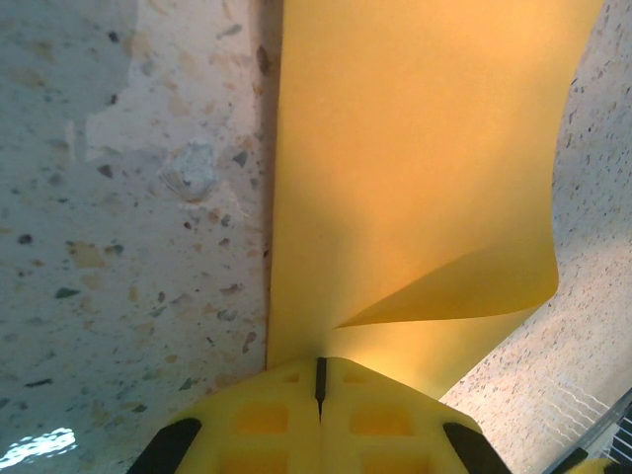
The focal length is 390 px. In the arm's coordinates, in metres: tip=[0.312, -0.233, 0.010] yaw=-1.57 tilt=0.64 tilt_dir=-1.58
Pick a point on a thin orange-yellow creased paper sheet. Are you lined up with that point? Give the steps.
Thin orange-yellow creased paper sheet: at (422, 106)
Where the gripper would land if lowered straight down: (316, 372)
Error right in the picture ≈ 0.027 m
Error up in the picture ≈ 0.060 m
Picture right, in the arm's axes = (cos(yaw), sin(yaw)) = (cos(-1.57), sin(-1.57)) = (0.001, -1.000)
Picture up, in the arm's axes = (-sin(yaw), cos(yaw)) = (1.000, 0.001)
Move = error right * picture right + error up * picture up = 0.027 * (0.001, -1.000) + 0.060 * (1.000, 0.001) = (0.060, -0.027) m
Target = tip + move = (0.312, -0.233) + (0.060, -0.027) = (0.372, -0.260) m
Distance to move = sqrt(0.060^2 + (-0.027)^2) = 0.066 m
Lined up (within 0.02 m)? 0.066 >= 0.02, so no
